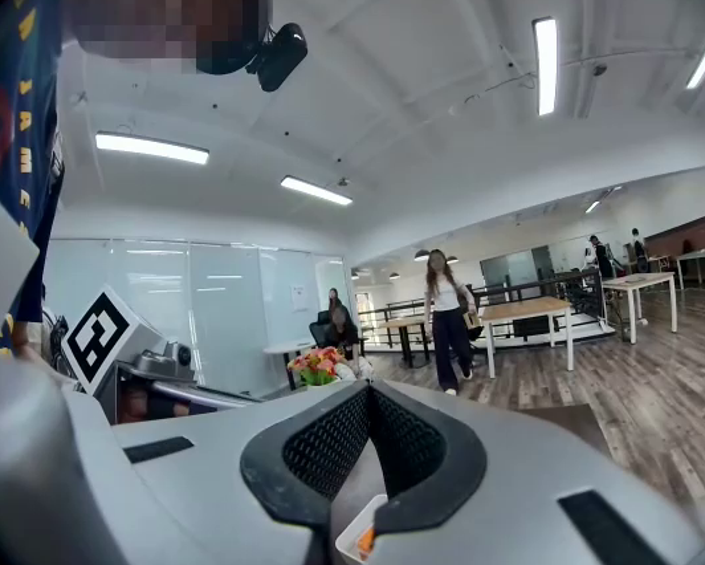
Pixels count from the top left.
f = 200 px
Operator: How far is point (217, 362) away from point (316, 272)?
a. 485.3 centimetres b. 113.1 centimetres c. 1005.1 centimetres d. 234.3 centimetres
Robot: d
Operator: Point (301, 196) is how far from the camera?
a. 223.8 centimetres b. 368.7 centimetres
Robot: b
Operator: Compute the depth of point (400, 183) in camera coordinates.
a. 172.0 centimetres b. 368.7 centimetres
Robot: b
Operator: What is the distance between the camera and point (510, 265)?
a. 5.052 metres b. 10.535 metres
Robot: a
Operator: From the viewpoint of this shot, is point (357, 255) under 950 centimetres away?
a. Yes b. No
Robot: a
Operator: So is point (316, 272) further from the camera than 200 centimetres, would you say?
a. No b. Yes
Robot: b
